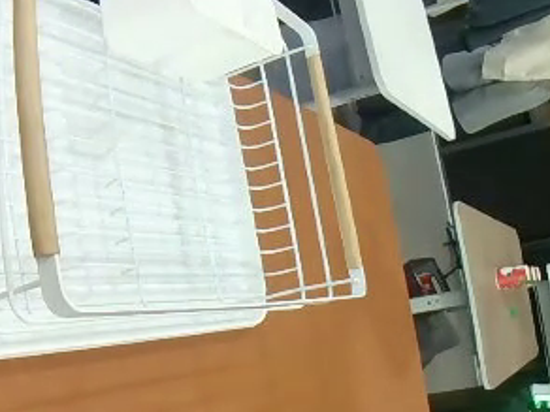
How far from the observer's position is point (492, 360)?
201.9 centimetres

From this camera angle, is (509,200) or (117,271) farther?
(509,200)

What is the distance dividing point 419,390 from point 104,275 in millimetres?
777

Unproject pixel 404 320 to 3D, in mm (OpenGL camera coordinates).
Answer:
(227, -200, -1175)

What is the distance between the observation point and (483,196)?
5.040 m

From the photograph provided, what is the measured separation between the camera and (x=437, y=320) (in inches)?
107.53

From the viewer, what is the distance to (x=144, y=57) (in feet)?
1.965

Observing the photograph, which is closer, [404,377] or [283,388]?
[283,388]

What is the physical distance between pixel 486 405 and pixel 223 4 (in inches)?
72.42

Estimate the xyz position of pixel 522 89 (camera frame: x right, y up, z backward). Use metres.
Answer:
(1.142, 0.567, -3.020)

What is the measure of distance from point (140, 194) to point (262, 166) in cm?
24.6

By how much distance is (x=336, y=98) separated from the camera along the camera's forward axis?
64.22 inches

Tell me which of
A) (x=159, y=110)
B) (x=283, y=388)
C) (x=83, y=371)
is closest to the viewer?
(x=83, y=371)

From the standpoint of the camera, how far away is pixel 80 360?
1.668 ft

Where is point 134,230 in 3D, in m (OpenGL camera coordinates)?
(-0.127, -0.021, -0.609)

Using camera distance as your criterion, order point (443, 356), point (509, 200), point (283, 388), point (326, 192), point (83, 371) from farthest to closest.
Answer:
point (509, 200), point (443, 356), point (326, 192), point (283, 388), point (83, 371)

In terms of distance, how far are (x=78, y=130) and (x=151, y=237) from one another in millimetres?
122

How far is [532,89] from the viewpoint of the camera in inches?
117.58

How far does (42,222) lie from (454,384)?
8.730 feet

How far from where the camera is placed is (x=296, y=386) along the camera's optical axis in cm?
79.3

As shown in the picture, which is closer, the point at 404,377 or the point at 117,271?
the point at 117,271

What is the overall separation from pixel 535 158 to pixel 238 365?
4.571 meters

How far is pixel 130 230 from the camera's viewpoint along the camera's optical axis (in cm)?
58.6
